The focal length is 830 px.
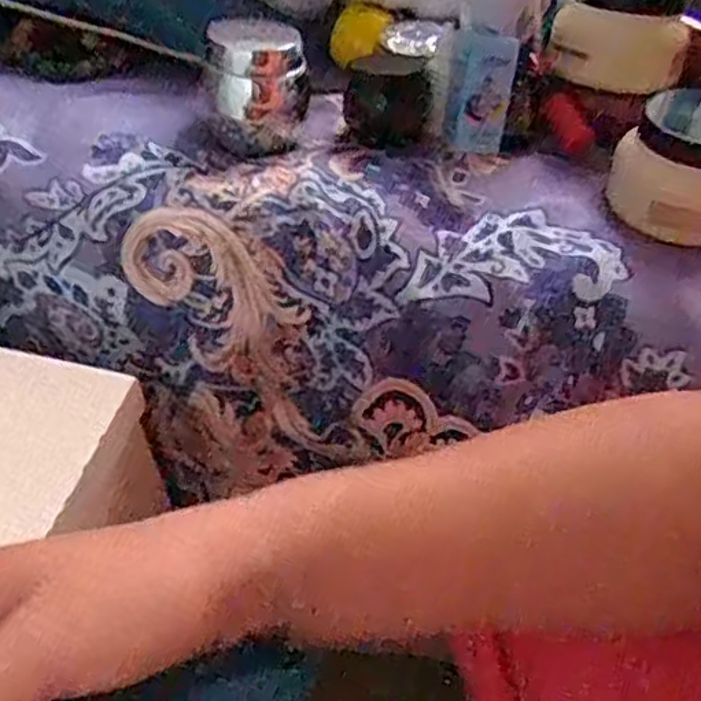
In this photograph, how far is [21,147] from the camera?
49.2 centimetres

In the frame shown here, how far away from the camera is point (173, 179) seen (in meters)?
0.48

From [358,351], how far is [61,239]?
0.18 m

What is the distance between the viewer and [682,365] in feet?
1.42

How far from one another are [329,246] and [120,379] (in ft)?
0.44

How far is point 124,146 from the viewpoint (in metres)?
0.49

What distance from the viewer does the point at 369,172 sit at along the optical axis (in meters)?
0.49

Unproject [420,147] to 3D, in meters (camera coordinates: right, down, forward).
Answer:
(0.044, -0.127, 0.513)

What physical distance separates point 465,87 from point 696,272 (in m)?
0.18

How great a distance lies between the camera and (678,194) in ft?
1.52

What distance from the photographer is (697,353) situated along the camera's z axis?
431 millimetres

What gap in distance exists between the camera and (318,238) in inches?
17.87

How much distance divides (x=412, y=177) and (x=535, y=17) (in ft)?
0.47

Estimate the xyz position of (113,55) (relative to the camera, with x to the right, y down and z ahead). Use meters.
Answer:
(-0.156, -0.194, 0.541)

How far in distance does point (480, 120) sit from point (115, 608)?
379 mm

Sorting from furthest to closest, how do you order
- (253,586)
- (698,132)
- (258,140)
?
(258,140) → (698,132) → (253,586)

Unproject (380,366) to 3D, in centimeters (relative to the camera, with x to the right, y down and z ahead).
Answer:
(1.7, 0.9, 45.9)

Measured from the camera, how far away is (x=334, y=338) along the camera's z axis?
0.46 m

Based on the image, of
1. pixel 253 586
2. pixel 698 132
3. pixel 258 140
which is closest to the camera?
pixel 253 586

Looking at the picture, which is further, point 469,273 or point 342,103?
point 342,103

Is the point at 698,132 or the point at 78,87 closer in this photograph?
the point at 698,132

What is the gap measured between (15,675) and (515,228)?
0.34m

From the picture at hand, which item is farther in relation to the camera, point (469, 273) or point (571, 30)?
point (571, 30)
